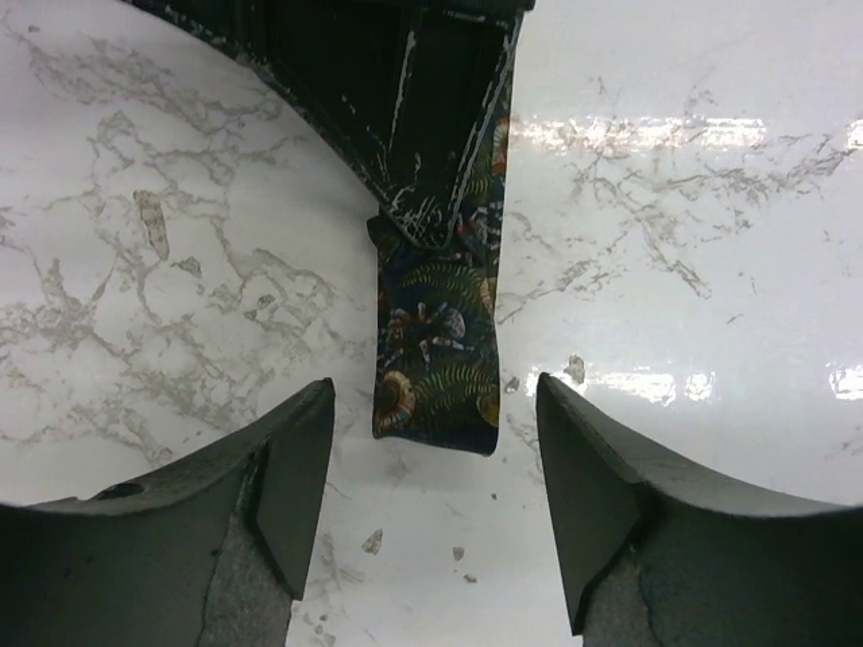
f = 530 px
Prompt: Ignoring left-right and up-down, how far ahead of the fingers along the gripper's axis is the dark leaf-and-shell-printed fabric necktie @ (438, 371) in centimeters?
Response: Depth-wise, along the approach, the dark leaf-and-shell-printed fabric necktie lies in front of the fingers by 1.4 centimeters.

